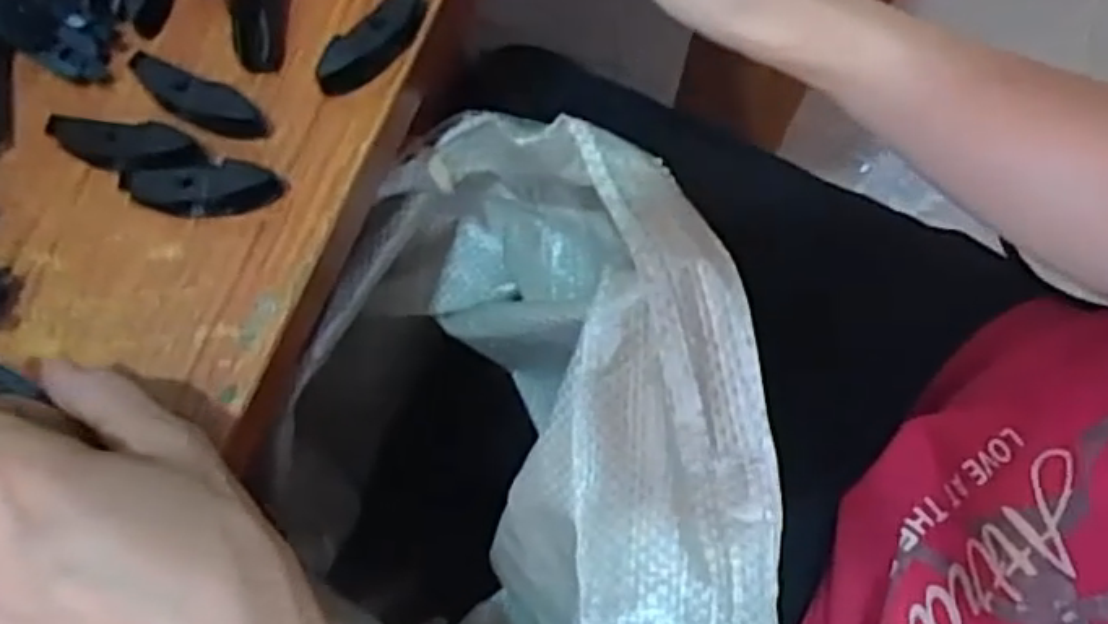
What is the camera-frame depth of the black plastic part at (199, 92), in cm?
33.6
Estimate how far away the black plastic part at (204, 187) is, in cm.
32.5
